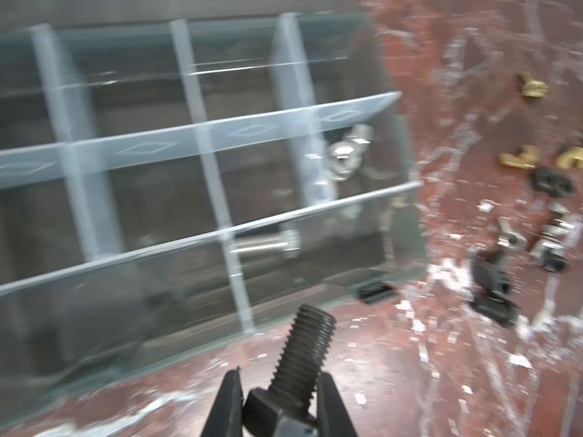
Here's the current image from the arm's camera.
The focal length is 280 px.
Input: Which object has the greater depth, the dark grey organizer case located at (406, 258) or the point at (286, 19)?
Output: The dark grey organizer case located at (406, 258) is the more distant one.
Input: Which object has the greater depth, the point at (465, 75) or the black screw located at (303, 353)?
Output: The point at (465, 75) is the more distant one.
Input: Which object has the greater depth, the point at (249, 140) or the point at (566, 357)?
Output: The point at (566, 357) is the more distant one.
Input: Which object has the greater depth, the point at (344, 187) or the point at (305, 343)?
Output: The point at (344, 187) is the more distant one.
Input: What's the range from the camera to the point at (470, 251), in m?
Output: Looks like 0.294 metres.
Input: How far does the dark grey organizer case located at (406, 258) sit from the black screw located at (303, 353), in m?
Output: 0.183 metres or so.
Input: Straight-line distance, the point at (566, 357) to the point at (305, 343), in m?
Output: My estimate is 0.393 metres.
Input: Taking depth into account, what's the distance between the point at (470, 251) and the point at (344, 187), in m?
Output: 0.153 metres
